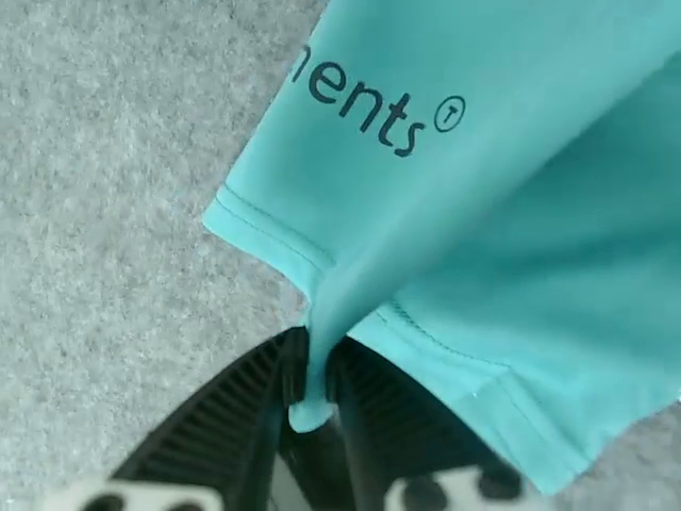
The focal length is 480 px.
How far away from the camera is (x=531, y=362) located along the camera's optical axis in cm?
15.3

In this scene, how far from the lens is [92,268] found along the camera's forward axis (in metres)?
0.230

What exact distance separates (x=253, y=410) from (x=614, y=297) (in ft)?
0.377

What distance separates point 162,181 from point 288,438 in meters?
0.120

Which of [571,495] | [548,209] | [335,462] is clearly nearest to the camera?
[548,209]

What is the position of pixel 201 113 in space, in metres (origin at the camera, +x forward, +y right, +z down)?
(0.193, -0.055, -0.057)

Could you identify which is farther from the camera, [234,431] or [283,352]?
[283,352]

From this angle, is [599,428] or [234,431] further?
[599,428]

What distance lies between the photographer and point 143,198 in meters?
0.211

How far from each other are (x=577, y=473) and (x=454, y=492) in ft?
0.385

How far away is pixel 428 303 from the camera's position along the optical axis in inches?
6.24

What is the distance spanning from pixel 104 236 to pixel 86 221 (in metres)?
0.012

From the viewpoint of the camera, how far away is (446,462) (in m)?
0.083

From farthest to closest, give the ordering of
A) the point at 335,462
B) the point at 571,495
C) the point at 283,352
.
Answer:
1. the point at 335,462
2. the point at 571,495
3. the point at 283,352

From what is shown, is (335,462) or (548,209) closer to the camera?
(548,209)

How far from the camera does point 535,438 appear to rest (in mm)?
164

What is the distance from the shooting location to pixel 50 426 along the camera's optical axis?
0.867ft

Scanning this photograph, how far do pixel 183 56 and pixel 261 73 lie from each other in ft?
0.117

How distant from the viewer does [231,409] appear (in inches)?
3.81

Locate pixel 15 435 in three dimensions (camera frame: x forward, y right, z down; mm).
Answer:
(278, -187, 104)

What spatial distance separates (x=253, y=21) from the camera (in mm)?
178

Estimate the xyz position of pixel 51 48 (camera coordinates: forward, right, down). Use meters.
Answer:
(0.213, -0.127, -0.092)

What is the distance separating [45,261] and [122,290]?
49 millimetres
